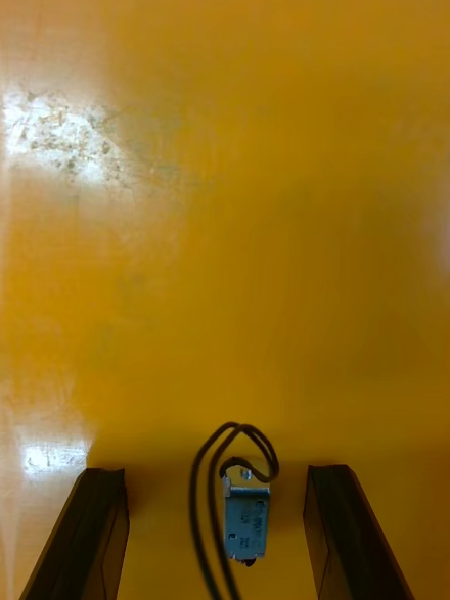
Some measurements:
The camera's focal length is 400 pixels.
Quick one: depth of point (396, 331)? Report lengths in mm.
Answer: 95
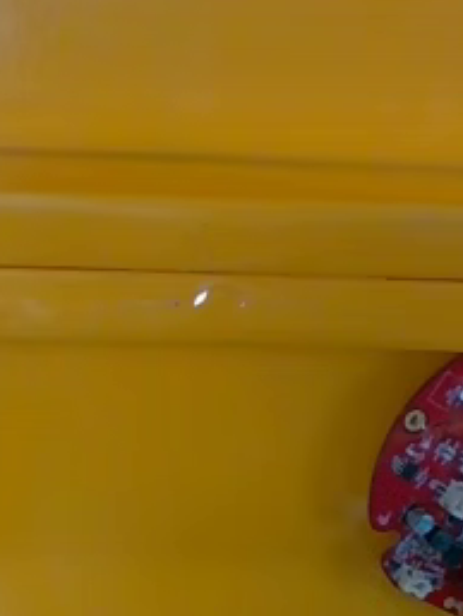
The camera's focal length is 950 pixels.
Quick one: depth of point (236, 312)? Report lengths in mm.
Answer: 199
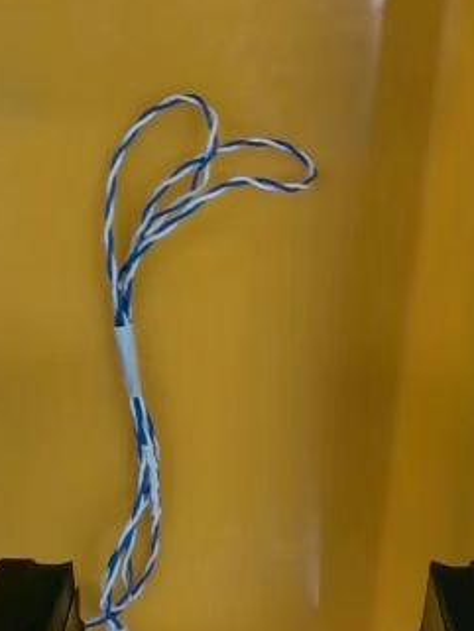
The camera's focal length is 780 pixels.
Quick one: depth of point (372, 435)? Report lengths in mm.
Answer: 233
